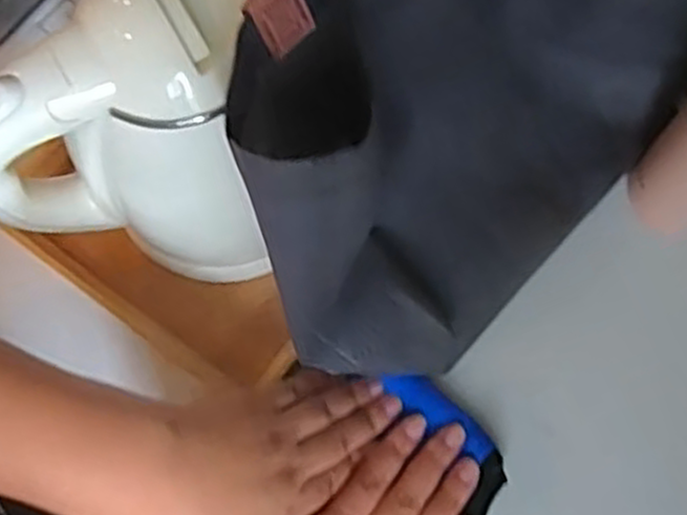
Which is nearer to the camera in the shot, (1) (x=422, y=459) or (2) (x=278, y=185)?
(2) (x=278, y=185)

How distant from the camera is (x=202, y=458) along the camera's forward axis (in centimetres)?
40.2

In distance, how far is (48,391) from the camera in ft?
1.205

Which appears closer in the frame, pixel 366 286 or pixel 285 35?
pixel 285 35

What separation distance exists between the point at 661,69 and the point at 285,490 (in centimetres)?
34.9

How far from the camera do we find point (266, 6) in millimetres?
337

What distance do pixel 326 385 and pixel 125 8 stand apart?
240mm

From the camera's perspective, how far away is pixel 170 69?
38.8 cm

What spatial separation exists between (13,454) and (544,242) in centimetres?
33.9

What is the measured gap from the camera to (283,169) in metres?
0.307

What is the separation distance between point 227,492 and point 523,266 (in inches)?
9.32

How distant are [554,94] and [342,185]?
23.7 centimetres

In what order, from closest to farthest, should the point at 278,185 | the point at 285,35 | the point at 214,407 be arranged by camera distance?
the point at 278,185 < the point at 285,35 < the point at 214,407

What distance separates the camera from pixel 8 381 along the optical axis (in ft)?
1.172

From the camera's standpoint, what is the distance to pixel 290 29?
34.8cm

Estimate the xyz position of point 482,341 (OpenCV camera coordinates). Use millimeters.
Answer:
(88, 52, 511)

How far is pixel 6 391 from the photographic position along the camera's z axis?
1.155 feet

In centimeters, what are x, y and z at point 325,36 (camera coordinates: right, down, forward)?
(-0.8, -10.1, 36.8)

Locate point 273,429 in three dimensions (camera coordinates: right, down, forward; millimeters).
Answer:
(-37, 93, 446)

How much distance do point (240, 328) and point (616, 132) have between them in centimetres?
27.9

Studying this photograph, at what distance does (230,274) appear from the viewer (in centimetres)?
52.9

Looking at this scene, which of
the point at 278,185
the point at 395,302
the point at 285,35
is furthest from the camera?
the point at 395,302
